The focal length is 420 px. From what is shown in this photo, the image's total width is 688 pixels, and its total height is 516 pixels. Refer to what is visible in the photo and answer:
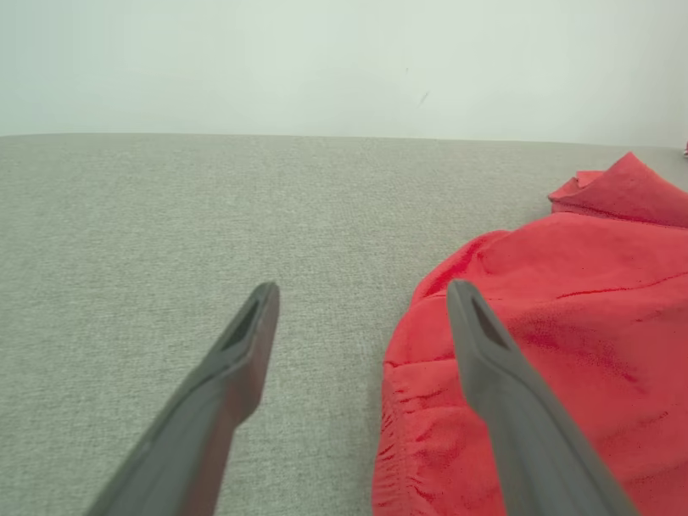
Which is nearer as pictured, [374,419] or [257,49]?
[374,419]

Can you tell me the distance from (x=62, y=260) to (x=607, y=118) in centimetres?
79.9

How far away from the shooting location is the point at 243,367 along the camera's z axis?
0.266 feet

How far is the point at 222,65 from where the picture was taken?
55.7 cm

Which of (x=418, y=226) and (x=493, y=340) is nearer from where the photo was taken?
(x=493, y=340)

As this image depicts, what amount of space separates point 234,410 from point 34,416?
6.37 inches

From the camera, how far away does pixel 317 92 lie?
59.7 cm

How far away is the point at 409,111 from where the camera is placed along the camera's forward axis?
2.082 feet

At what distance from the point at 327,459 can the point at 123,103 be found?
1.836 ft

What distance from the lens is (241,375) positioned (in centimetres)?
8.1

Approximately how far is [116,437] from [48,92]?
0.536 meters

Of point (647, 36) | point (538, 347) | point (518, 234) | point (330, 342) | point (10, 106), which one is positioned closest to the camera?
point (538, 347)

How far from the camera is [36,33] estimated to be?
0.498m

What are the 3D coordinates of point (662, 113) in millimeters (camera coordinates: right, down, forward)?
(560, -255, 701)

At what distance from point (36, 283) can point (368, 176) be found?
251mm

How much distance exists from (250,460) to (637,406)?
0.584ft

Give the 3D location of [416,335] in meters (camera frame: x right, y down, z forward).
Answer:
(0.034, 0.037, 0.191)

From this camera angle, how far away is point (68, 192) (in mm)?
312

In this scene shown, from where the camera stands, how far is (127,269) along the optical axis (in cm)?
25.0

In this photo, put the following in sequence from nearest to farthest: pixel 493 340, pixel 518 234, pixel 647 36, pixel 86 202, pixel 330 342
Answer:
pixel 493 340 < pixel 330 342 < pixel 518 234 < pixel 86 202 < pixel 647 36

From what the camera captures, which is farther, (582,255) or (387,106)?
(387,106)

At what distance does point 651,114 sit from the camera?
27.54 inches

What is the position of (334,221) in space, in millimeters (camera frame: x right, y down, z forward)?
(-7, -26, 302)
